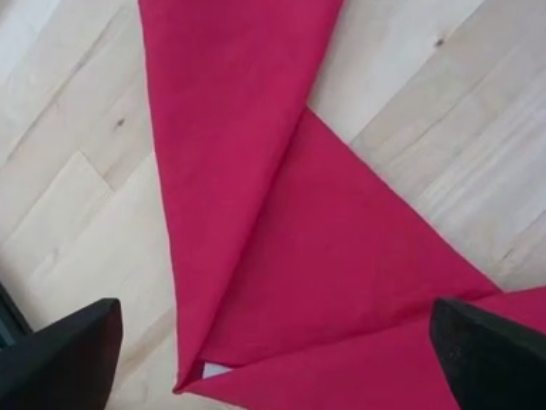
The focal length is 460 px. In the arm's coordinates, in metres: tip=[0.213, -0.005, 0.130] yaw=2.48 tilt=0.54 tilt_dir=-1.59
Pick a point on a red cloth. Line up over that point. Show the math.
Red cloth: at (314, 266)
Where the gripper would land: (349, 297)
Error right in the image ~ -0.019 m
Error up in the image ~ 0.016 m
Image right, in the arm's axes = (cos(yaw), sin(yaw)) = (cos(2.48), sin(2.48)) = (-0.789, 0.614)
Image up, in the arm's axes = (-sin(yaw), cos(yaw)) = (-0.614, -0.789)
Move = error right * image right + error up * image up = -0.019 * (-0.789, 0.614) + 0.016 * (-0.614, -0.789) = (0.005, -0.024) m
Goal = tip + move = (0.213, -0.005) + (0.005, -0.024) = (0.218, -0.029) m
Distance to move = sqrt(0.005**2 + (-0.024)**2) = 0.025 m
Lined up already (within 0.02 m)? 0.025 >= 0.02, so no
